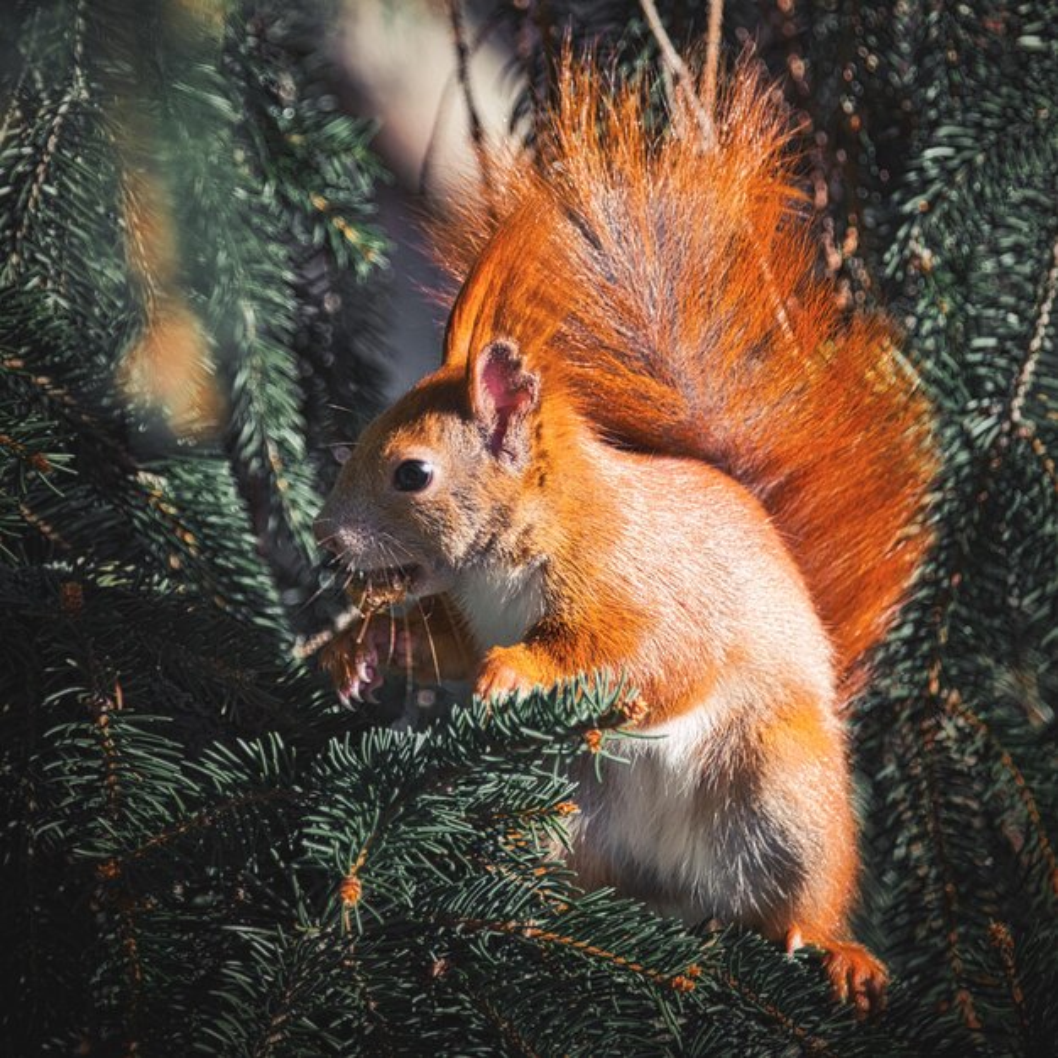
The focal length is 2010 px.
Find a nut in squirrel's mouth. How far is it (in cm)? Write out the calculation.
Pixel: (386, 583)
Opposite edges: (350, 590), (421, 573)
Size in the image = √((421 - 350)² + (590 - 573)²) = 73 px
Actual size ≈ 1.7 cm
Distance = focal length · actual size / size in the image = 2010 · 1.7 / 73 = 46.8 cm
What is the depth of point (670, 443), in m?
0.502
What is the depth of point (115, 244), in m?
0.492
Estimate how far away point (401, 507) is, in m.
0.462
